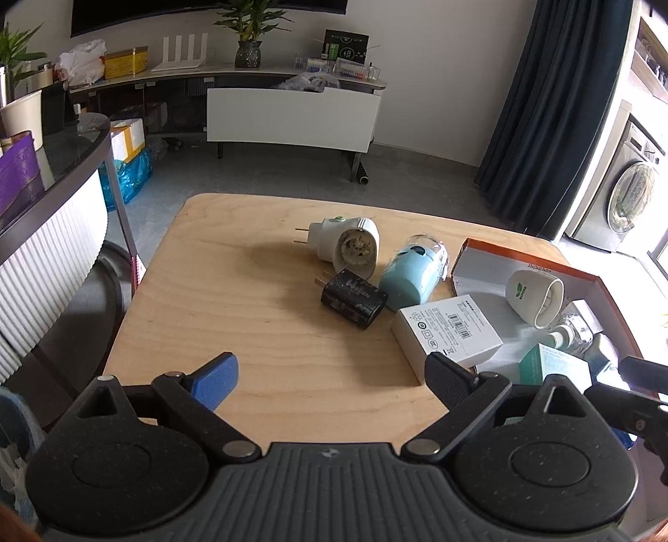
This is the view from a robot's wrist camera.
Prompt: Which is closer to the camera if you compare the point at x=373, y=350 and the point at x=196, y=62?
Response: the point at x=373, y=350

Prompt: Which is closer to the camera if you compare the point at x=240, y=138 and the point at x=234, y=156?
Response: the point at x=240, y=138

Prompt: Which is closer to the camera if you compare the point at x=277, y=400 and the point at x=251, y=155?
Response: the point at x=277, y=400

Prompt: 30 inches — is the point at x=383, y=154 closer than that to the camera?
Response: no

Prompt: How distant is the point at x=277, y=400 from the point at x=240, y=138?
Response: around 42.0 inches

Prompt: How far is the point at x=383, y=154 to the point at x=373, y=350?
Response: around 60.1 inches

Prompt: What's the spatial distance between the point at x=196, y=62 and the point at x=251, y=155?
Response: around 21.5 inches

